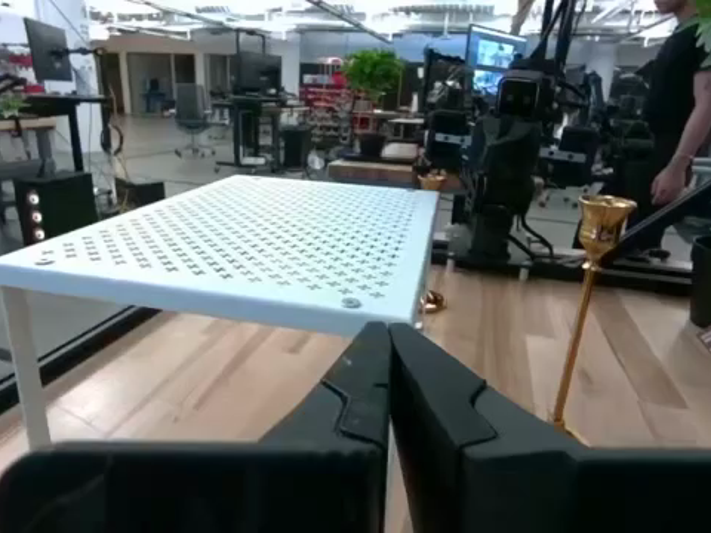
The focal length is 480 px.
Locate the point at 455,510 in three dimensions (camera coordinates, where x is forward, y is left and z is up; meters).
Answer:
(0.061, -0.013, -0.031)

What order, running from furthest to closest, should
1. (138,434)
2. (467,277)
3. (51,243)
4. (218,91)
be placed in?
(218,91) → (467,277) → (138,434) → (51,243)

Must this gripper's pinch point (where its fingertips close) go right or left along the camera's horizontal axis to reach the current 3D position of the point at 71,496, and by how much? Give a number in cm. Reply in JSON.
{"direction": "left", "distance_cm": 2.9}

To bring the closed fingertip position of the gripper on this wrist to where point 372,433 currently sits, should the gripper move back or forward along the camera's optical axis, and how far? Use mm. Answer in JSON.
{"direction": "back", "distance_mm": 49}

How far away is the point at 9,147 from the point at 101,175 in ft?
2.071

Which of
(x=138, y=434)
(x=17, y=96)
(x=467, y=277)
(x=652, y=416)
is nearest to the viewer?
(x=138, y=434)

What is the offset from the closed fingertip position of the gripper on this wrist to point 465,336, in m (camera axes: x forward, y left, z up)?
(0.398, -0.108, -0.054)

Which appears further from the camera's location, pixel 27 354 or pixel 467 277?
pixel 467 277

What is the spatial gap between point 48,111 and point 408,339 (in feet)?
13.384

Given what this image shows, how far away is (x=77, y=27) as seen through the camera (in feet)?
13.270

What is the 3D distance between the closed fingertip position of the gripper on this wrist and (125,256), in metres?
0.197

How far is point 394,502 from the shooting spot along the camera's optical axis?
0.979ft

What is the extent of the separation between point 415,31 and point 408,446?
178.15 inches

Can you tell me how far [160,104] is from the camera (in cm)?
457.2

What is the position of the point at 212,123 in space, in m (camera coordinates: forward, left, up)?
(4.480, 1.346, 1.344)

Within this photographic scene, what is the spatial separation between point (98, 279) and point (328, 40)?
14.864 feet

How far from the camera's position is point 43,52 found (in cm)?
335.0

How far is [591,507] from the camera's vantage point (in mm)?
36

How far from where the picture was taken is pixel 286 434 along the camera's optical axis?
0.195 ft

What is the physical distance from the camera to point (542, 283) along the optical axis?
25.90 inches

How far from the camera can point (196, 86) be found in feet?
14.706

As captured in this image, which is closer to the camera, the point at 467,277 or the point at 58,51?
the point at 467,277

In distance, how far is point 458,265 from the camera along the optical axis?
718 mm

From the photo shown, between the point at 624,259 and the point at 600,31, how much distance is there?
143.25 inches

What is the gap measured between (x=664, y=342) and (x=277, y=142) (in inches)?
167.43

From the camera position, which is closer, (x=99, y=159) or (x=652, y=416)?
(x=652, y=416)

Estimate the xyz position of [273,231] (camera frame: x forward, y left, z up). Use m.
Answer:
(0.307, 0.053, 0.022)
